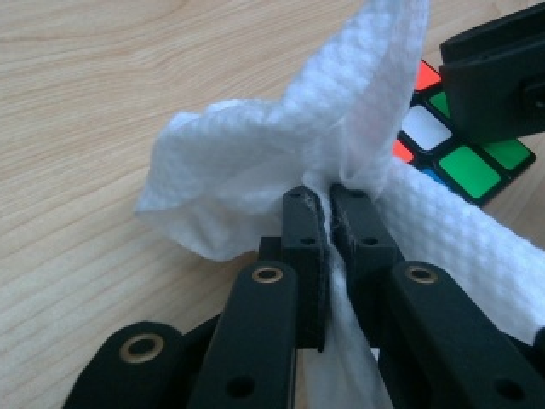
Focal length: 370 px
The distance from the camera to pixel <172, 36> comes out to 199 millimetres.
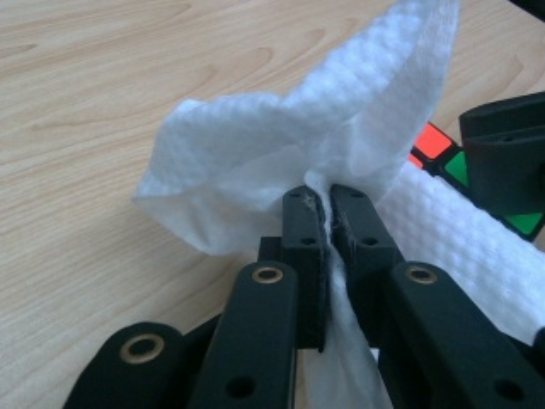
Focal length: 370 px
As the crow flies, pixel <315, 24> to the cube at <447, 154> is 180 millimetres.
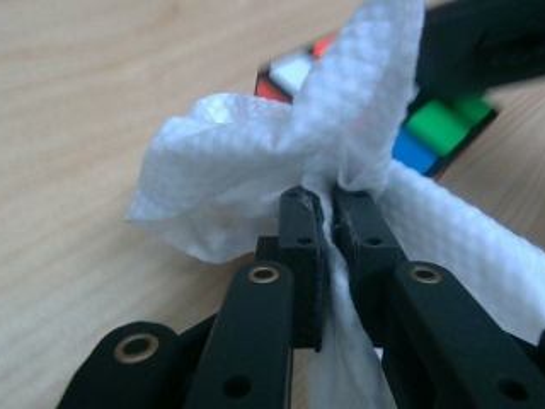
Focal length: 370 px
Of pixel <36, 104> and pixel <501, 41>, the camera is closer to pixel <501, 41>.
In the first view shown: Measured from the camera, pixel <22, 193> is 138 millimetres away.
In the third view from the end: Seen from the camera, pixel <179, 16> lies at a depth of 209 millimetres.
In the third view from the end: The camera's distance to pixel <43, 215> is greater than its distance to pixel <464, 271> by 56 millimetres.
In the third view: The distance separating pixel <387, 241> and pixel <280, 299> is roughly 26 millimetres.
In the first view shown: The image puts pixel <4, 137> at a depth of 149 millimetres.
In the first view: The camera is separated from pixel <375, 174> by 87 millimetres.
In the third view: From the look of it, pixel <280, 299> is 62 millimetres from the camera.
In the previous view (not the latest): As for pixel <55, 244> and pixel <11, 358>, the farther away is pixel <55, 244>.
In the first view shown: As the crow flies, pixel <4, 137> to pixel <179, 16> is 113 millimetres.
